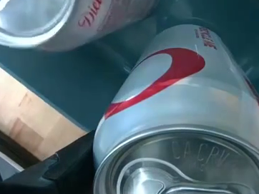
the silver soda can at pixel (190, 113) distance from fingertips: 47 millimetres
